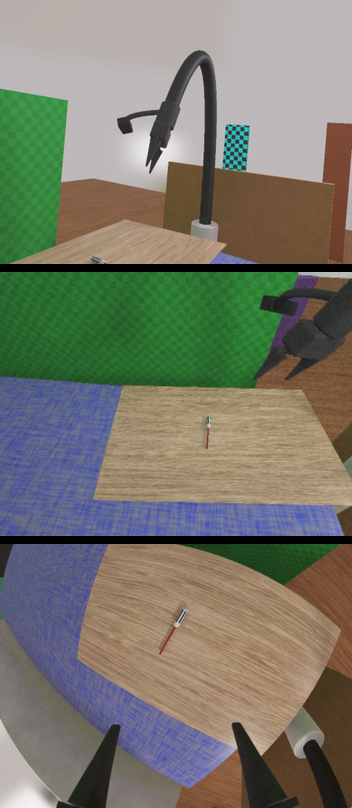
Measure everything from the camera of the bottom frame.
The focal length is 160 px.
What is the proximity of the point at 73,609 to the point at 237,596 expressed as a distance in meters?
0.442

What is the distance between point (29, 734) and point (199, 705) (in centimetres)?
61.6

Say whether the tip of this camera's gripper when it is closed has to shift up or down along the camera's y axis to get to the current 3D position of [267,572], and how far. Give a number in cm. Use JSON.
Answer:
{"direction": "up", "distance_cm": 64.6}

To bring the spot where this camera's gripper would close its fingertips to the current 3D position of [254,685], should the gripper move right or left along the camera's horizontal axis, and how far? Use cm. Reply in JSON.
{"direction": "right", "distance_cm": 15.6}

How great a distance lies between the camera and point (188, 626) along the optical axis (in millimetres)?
300

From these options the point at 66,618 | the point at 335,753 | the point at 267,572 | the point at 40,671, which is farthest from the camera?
the point at 267,572

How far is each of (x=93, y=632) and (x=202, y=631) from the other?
0.926ft

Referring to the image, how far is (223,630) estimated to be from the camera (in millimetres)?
283

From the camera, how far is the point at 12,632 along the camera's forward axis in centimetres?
58.3

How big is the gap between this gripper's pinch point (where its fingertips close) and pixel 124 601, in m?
0.319

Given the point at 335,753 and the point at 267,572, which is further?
the point at 267,572

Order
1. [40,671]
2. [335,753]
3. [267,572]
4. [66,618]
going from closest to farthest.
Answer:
[335,753]
[66,618]
[40,671]
[267,572]

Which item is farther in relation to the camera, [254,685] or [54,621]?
[54,621]

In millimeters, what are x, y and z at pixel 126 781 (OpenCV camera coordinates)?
(-177, 377, 461)

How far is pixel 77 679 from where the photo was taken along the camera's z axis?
1.459ft

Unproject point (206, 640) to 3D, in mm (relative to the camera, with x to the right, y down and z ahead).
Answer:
(60, -67, 298)

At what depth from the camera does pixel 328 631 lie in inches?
8.24

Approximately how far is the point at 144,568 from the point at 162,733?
15.76 inches

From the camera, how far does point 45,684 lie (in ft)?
2.013

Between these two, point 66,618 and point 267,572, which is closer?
point 66,618

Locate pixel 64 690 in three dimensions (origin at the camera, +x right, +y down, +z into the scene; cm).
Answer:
(-41.5, 5.4, 49.0)

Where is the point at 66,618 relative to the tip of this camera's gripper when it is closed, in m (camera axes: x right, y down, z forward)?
(-0.345, -0.218, 0.283)

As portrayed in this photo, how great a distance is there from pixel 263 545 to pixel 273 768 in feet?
3.005

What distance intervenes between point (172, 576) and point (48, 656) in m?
0.537

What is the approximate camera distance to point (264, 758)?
1.742ft

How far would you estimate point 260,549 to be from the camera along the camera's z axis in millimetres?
509

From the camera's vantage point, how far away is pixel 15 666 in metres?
0.561
